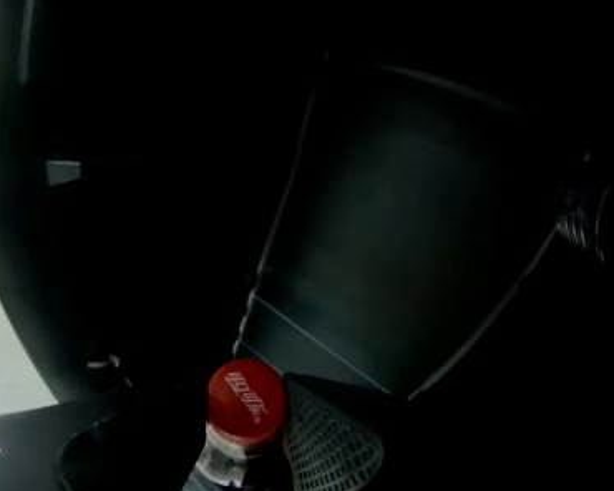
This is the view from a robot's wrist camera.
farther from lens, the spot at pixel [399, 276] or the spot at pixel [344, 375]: The spot at pixel [344, 375]
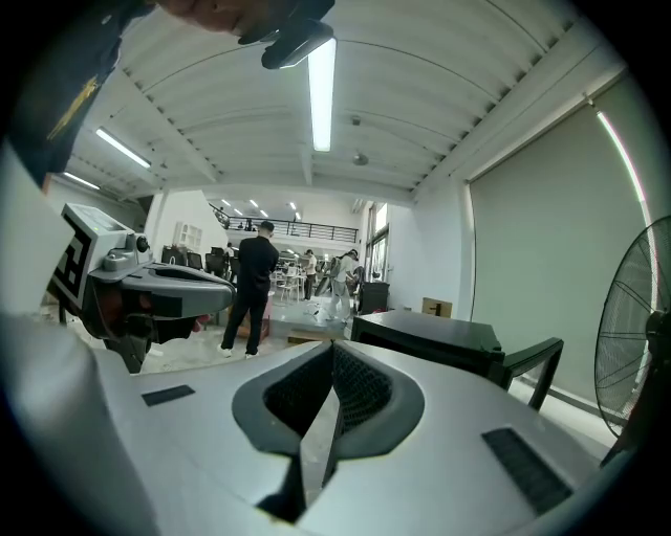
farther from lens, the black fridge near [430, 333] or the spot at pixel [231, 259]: The spot at pixel [231, 259]
